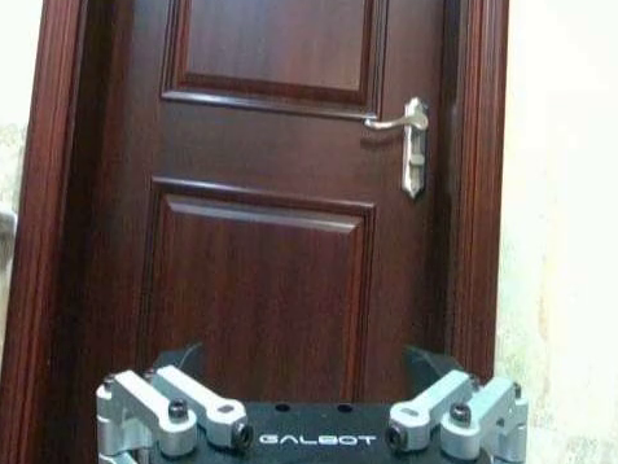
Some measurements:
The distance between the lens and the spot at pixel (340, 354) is 81.8 centimetres.
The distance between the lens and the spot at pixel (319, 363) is 81.7 centimetres.
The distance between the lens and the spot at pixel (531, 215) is 73.7 centimetres.
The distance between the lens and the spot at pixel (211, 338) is 81.6 centimetres.
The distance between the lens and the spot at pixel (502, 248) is 73.3 centimetres.
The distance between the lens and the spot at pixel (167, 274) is 82.2 centimetres.
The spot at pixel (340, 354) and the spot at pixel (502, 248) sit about 32.1 centimetres from each other.
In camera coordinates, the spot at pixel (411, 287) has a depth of 82.4 centimetres.
